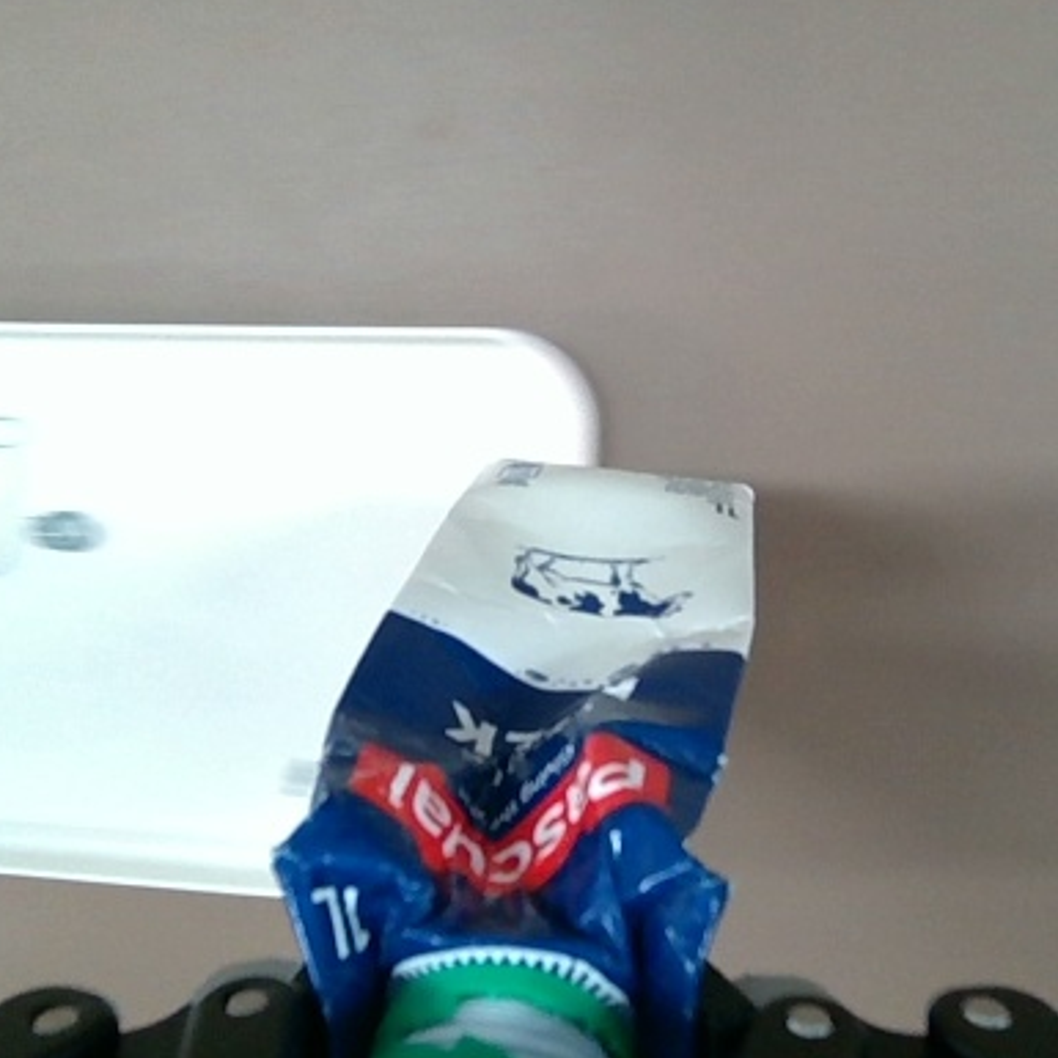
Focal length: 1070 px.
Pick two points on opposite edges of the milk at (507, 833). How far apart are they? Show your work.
True span ≈ 4.0 cm
Edge pixels: (310, 815), (687, 851)
Apparent span = √((687 - 310)² + (851 - 815)²) = 379 px
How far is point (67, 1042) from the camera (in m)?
0.106
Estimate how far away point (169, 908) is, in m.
0.436
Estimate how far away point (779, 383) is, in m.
0.367
